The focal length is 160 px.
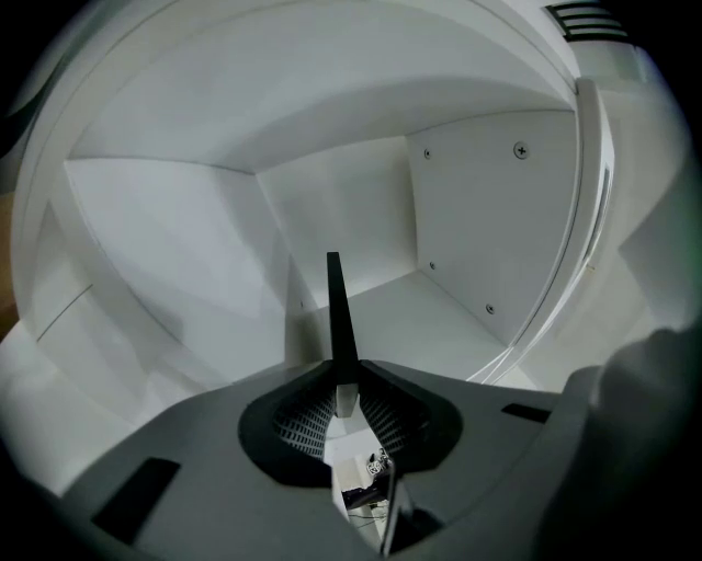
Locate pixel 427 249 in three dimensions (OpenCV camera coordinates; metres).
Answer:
(0.131, -0.052, 0.266)

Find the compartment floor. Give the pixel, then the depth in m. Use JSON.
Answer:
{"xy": [439, 330], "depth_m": 0.212}

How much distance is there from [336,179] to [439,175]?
0.134 m

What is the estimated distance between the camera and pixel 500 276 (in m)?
0.144

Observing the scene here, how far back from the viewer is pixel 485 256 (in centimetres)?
15.6

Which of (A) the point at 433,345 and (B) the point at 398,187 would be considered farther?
(B) the point at 398,187

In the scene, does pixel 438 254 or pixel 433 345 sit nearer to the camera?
pixel 433 345

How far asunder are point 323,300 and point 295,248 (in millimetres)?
114

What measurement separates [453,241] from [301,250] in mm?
219

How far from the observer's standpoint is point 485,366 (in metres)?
0.154

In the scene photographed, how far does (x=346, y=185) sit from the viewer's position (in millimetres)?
215

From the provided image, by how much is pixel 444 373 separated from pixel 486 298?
0.106 meters

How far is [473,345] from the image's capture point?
0.583ft

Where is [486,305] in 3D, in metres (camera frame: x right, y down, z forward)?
(0.175, 0.033, 0.176)

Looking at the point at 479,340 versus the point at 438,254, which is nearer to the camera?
the point at 479,340

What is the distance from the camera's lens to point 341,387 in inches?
3.74

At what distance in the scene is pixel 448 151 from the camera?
5.41 inches

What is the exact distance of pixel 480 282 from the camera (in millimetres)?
175
